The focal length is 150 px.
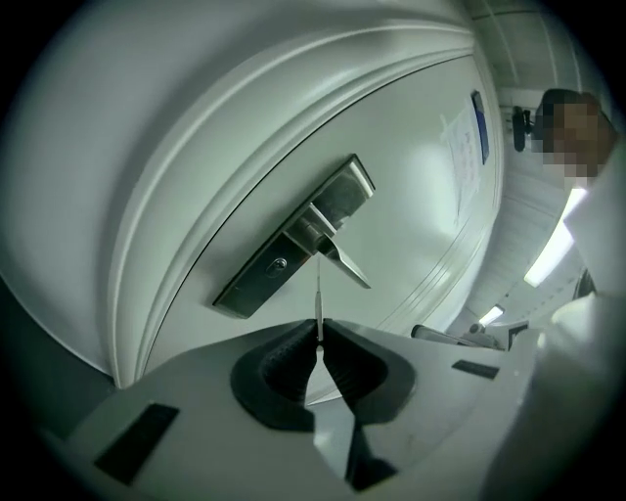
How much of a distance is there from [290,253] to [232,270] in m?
0.093

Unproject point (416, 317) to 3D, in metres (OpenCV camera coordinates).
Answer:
(0.530, 0.362, 0.648)

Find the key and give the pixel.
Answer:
[318, 298]

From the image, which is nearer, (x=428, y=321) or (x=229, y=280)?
(x=229, y=280)

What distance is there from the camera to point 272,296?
0.823 ft

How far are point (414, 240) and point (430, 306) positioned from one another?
0.637m

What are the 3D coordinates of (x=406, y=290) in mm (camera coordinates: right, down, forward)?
(309, 140, 446)

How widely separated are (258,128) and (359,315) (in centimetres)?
46.3

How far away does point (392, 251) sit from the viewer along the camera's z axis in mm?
325

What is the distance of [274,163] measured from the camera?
0.535 feet

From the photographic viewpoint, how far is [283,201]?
0.621 ft

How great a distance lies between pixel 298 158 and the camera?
17.2 cm

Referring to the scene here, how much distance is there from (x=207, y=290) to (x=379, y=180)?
33.6cm

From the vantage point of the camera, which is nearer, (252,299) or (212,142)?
(212,142)

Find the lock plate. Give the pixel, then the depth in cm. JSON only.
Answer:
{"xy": [294, 240], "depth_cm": 20.4}

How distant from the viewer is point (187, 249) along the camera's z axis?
0.161 metres

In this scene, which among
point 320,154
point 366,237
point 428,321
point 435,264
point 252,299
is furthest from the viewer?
point 428,321

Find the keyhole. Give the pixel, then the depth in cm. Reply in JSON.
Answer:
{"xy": [281, 263], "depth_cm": 21.5}

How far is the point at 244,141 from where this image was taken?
0.429 ft

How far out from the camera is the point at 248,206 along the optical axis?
176 mm
